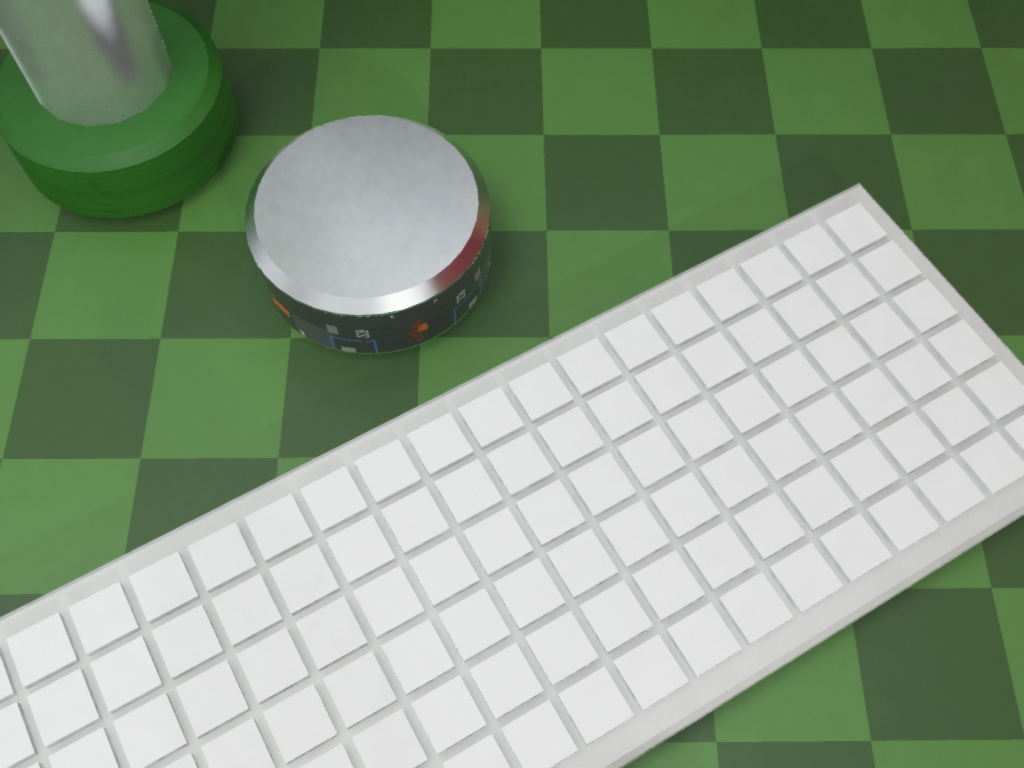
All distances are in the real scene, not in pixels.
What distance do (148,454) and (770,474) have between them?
0.207 metres

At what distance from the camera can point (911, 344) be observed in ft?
1.178

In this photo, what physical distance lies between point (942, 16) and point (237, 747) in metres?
0.401

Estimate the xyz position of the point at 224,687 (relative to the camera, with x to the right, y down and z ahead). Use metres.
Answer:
(-0.083, 0.088, 0.302)

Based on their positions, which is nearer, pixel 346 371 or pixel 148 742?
pixel 148 742

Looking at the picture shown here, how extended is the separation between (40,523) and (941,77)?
38.6 centimetres

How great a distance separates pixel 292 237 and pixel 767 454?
0.173 metres

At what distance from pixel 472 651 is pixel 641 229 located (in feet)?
0.575

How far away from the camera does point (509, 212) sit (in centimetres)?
40.0

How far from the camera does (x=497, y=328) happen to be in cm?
37.7

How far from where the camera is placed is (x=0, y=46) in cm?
43.7

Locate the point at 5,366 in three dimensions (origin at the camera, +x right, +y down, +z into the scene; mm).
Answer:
(-179, -6, 368)

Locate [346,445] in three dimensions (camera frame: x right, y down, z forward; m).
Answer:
(-0.054, 0.020, 0.340)

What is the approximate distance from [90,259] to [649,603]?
0.240 metres

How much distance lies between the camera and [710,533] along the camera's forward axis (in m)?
0.324

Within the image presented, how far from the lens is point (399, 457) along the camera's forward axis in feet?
1.100

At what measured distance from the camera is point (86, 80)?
0.354 meters

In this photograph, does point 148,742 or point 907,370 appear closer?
point 148,742

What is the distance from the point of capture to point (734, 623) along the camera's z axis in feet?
1.028

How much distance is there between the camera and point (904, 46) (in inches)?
17.35

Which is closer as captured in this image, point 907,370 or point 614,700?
point 614,700
